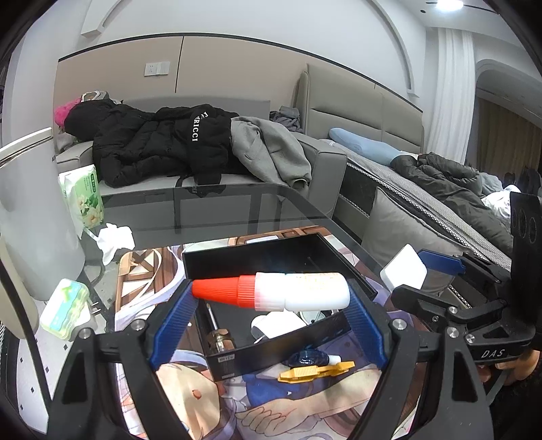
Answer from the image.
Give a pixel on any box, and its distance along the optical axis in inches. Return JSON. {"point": [271, 325], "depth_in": 7.6}
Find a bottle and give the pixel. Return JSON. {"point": [271, 292]}
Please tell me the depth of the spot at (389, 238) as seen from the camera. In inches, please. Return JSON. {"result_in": 27.2}
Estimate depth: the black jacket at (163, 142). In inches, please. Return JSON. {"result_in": 28.6}
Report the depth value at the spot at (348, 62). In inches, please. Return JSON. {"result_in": 51.8}
